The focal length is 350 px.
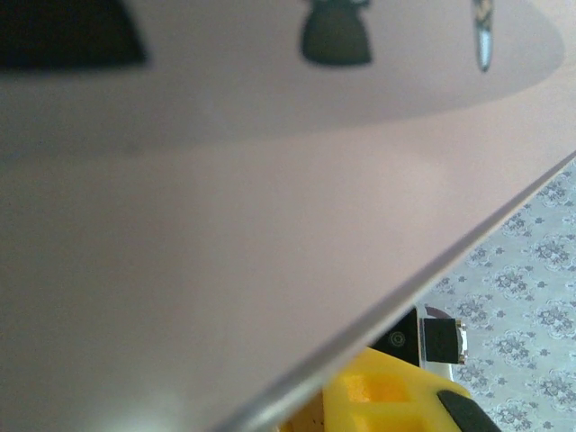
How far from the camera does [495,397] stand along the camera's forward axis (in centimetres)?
58.5

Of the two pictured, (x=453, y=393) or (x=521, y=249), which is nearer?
(x=453, y=393)

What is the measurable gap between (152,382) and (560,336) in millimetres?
718

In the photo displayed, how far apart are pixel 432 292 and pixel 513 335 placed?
0.468 feet

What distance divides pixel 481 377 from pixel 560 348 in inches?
5.17

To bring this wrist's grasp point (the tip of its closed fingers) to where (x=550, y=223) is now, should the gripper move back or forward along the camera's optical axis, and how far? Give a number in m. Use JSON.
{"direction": "forward", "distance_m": 0.521}

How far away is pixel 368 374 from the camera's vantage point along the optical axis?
0.070 meters

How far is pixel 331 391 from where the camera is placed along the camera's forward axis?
0.203 ft

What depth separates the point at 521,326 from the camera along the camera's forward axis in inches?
23.40

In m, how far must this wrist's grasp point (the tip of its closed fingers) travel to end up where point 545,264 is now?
0.678

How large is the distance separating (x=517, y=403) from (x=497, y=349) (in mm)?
84

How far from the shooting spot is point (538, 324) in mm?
587

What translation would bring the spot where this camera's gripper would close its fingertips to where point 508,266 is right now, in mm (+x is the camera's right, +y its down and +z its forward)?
(392, 56, 529)

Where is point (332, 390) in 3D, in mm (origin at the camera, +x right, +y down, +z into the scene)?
(8, 31, 62)

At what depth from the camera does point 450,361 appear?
174 millimetres

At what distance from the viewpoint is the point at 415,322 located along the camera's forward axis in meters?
0.173

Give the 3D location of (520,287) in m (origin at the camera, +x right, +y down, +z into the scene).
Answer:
(0.408, 0.124, 0.608)

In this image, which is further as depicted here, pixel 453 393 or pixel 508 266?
pixel 508 266

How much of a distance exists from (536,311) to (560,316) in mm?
33

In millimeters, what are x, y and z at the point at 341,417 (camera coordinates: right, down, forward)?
(9, 32, 55)

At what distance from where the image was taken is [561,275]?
591mm

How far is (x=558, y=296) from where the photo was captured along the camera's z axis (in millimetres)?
586
